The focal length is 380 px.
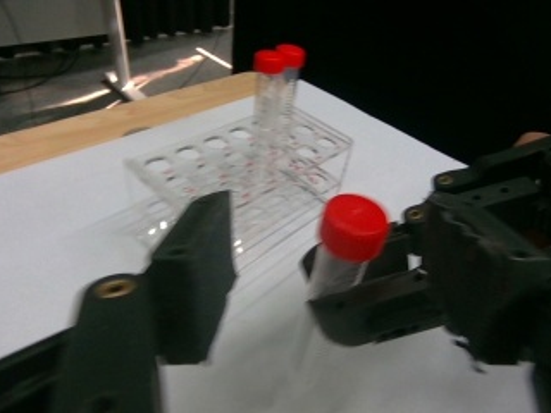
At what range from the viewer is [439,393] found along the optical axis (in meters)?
0.23

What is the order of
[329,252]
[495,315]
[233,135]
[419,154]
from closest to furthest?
1. [495,315]
2. [329,252]
3. [233,135]
4. [419,154]

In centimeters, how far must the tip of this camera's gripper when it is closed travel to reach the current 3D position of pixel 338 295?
2.5

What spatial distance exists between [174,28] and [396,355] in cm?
240.6

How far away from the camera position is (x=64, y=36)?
1498 millimetres

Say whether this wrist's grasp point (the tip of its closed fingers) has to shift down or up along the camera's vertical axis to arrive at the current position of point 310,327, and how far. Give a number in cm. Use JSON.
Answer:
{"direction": "down", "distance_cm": 3.8}

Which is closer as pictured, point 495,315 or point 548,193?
point 495,315

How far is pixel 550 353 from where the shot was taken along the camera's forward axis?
0.203 ft

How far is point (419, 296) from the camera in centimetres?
11.6

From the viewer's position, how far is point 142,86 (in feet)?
5.80

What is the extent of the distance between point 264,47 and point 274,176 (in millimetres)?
1322

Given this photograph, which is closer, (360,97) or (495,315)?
(495,315)

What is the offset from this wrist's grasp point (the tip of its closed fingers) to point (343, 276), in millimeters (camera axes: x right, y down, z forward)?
(6, 15, 6)

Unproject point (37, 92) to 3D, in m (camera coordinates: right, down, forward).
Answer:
(-1.006, -0.484, 1.625)

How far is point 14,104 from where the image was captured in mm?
1539

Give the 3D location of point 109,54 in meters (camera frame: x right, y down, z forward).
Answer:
(-0.862, -0.793, 1.986)

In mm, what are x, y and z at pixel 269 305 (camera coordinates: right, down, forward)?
(-4, 70, 263)

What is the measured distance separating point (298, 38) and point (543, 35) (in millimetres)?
811

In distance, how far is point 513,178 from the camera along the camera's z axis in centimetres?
14.8

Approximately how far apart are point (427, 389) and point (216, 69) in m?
2.02

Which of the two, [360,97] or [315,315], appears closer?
[315,315]

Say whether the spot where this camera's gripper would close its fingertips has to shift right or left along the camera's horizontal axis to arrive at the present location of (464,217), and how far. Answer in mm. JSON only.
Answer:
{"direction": "right", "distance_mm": 27}

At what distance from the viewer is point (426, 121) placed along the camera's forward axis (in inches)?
39.38

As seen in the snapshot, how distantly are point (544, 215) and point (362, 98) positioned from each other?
3.674ft

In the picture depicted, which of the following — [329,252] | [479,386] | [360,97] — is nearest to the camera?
[329,252]

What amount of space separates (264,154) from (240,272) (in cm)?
9.1

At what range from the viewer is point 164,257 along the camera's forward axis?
0.251 ft
